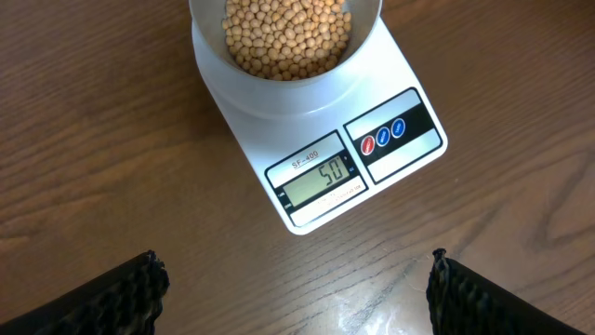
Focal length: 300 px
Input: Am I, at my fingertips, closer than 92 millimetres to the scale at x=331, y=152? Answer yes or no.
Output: No
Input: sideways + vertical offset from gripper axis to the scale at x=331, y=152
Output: Right 26 millimetres and down 24 millimetres
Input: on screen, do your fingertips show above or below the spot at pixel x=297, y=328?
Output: Above
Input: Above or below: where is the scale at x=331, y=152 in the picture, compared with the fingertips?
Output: Above
